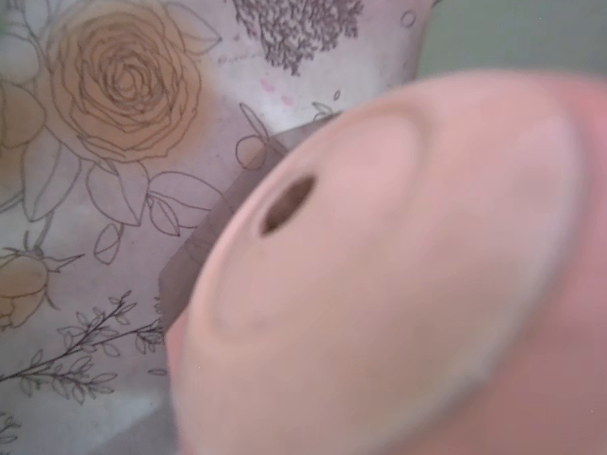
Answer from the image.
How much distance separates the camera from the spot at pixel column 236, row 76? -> 9.3 cm.
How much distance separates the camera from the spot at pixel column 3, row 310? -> 7.6 cm.
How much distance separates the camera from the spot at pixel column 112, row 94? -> 8.0 cm.
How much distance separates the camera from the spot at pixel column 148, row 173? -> 8.6 cm.
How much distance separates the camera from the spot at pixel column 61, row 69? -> 7.5 cm.
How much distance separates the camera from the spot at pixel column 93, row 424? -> 8.7 cm.
